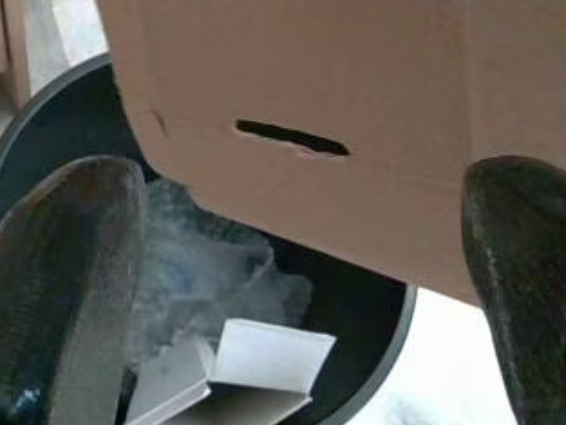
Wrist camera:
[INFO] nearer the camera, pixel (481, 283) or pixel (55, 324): pixel (55, 324)
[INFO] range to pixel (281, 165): 24.1 centimetres
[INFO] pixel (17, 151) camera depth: 47.9 centimetres
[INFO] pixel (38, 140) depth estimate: 50.5 centimetres
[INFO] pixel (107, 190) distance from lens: 8.5 centimetres
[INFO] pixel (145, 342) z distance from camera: 67.4 centimetres
